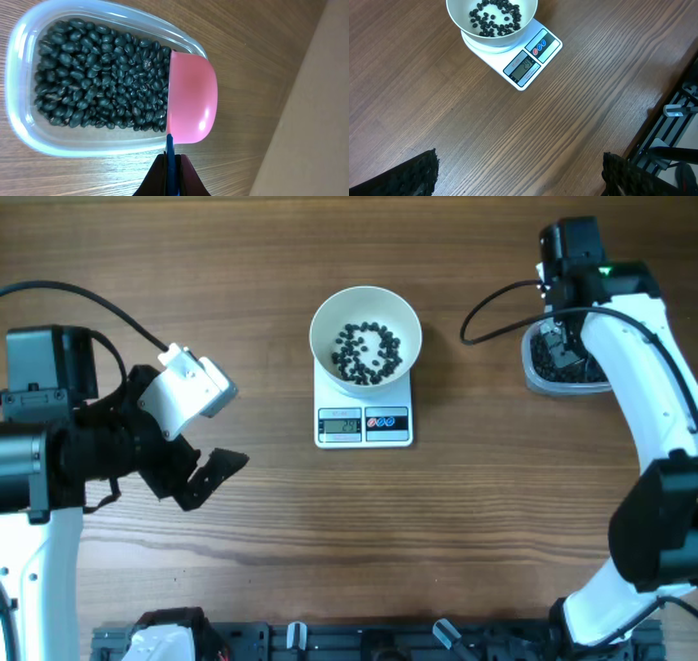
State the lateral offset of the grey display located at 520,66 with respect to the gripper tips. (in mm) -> 7 mm to the left
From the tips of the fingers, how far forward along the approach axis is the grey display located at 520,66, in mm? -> Around 303 mm
